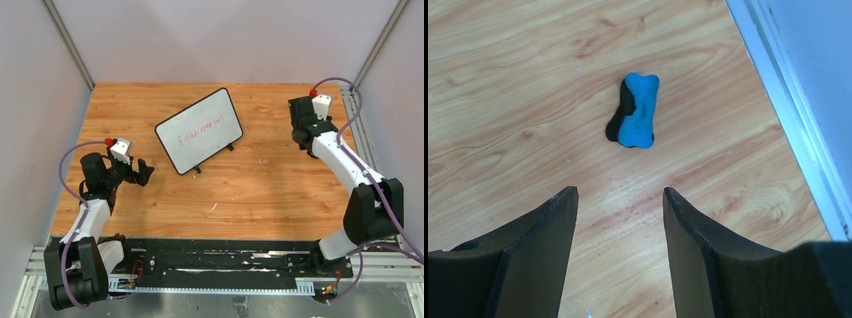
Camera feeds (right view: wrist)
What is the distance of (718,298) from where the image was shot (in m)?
0.065

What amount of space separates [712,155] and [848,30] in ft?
0.684

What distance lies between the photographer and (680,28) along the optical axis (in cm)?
31.1

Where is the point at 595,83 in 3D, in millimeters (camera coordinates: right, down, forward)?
(-45, -77, 289)

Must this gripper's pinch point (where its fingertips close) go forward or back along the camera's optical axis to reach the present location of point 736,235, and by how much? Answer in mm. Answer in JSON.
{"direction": "back", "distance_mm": 58}

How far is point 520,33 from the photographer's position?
0.273m

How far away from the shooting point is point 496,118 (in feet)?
0.878

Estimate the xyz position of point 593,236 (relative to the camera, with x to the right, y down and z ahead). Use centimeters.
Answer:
(-4.8, 7.9, 28.9)

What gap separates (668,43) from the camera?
30.7cm

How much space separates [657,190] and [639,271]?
0.087 meters

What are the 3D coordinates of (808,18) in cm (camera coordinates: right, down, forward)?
(20.9, -17.5, 35.7)

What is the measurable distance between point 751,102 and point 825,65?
0.126 metres

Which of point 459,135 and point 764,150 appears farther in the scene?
point 764,150

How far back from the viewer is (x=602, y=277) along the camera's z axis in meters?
0.291

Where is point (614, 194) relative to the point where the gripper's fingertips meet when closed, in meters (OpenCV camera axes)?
(-0.016, 0.019, 0.145)

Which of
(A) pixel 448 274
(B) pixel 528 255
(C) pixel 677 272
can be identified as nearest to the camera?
(A) pixel 448 274

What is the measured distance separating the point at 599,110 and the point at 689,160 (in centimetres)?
11.1

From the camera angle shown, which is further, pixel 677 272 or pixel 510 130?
pixel 510 130

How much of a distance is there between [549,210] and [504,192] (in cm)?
18.7

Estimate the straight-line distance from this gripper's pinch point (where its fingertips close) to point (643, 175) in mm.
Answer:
153

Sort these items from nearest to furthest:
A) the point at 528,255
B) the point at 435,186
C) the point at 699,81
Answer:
the point at 528,255 < the point at 435,186 < the point at 699,81

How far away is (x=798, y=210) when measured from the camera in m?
0.346

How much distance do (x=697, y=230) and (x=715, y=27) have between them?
293 millimetres

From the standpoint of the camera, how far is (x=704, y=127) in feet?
1.039

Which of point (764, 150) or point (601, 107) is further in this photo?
point (764, 150)

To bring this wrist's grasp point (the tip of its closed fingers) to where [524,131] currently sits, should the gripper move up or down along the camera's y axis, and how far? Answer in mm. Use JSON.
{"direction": "up", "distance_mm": 45}

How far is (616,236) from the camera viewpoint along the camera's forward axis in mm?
295
